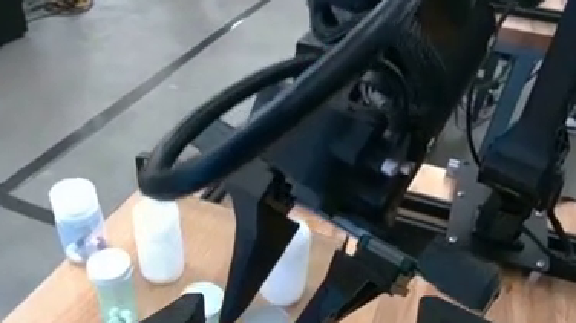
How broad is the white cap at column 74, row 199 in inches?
1.2

